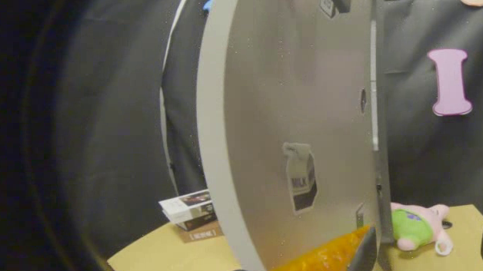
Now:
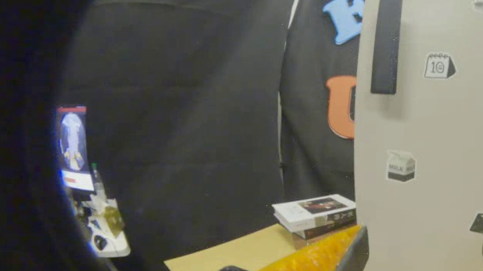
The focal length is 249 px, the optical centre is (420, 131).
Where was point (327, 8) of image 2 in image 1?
[207, 5]
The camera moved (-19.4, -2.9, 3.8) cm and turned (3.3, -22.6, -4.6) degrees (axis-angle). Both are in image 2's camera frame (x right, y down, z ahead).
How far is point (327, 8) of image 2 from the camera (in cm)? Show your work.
Match in image 1: (207, 5)
Lens distortion: too large to triangulate
Depth ≈ 101.6 cm
